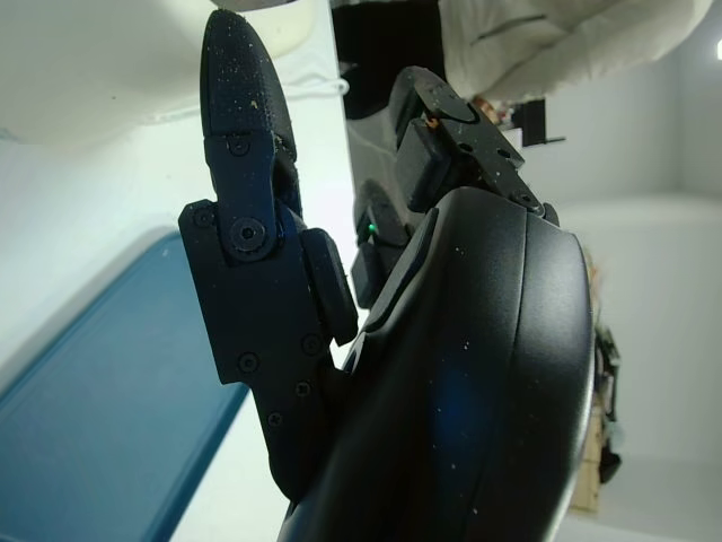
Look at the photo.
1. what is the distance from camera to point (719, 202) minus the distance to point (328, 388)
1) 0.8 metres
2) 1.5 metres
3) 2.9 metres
3
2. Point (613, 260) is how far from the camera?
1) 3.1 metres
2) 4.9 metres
1
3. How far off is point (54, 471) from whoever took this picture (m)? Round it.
0.2 metres
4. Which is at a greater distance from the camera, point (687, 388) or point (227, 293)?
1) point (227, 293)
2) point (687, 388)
2
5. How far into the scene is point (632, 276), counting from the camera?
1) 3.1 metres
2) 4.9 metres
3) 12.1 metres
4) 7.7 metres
1
